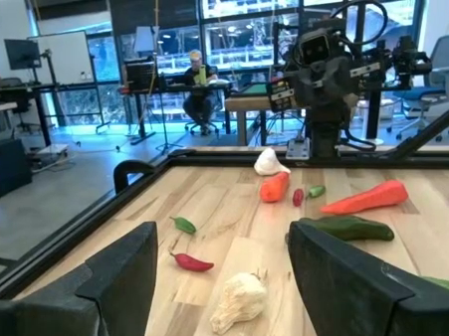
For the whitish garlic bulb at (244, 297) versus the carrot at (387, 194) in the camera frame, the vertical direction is down.
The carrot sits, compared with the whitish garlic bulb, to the right in the photo.
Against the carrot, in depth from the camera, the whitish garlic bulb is closer.
